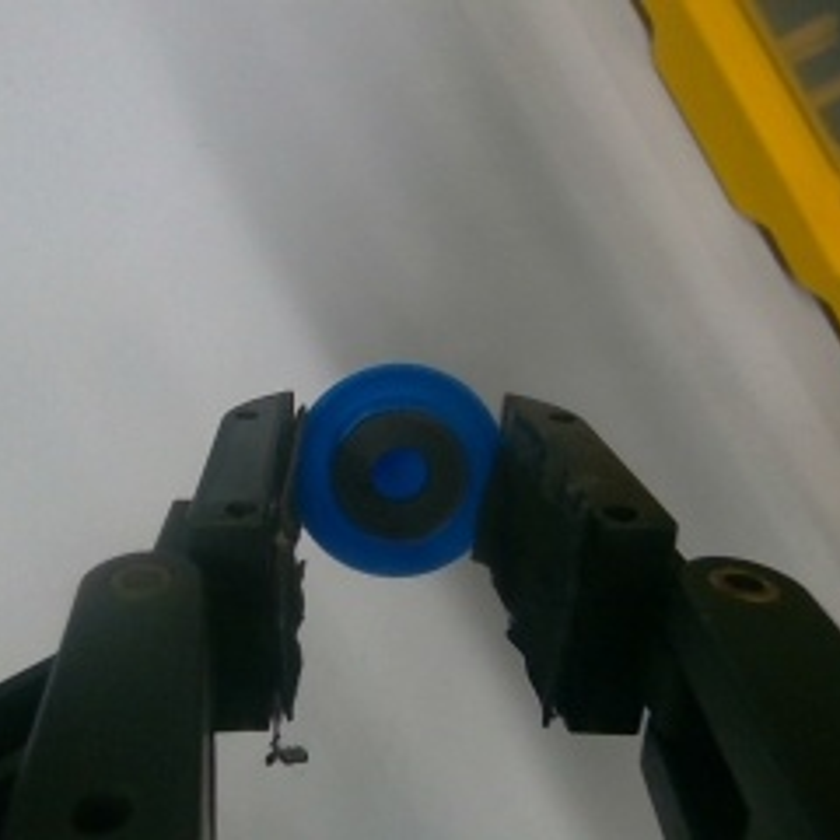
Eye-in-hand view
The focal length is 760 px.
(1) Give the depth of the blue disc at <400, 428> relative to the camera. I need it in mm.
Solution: 84 millimeters
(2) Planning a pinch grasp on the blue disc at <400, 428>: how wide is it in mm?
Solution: 21 millimeters
